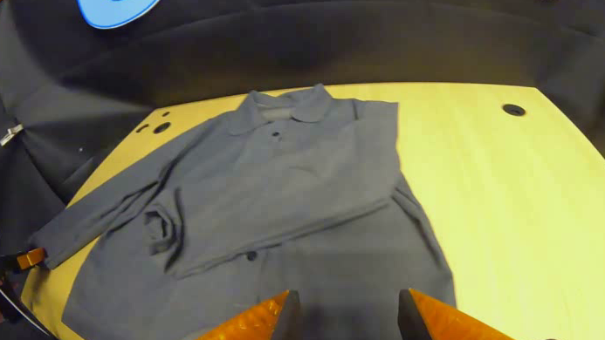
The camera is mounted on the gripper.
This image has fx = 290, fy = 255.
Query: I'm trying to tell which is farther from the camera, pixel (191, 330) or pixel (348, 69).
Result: pixel (348, 69)
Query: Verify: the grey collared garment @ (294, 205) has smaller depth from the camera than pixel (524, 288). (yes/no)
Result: no
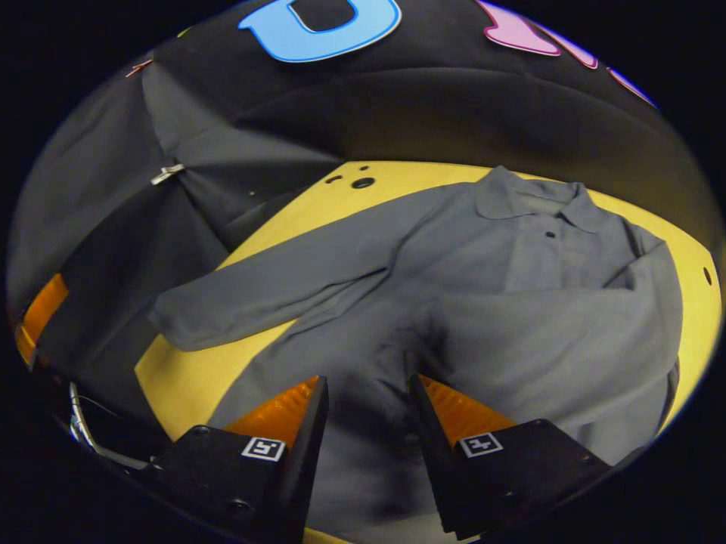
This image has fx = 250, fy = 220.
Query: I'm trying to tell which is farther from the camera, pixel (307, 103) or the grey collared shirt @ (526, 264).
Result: pixel (307, 103)
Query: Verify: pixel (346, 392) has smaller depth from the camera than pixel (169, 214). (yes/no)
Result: yes
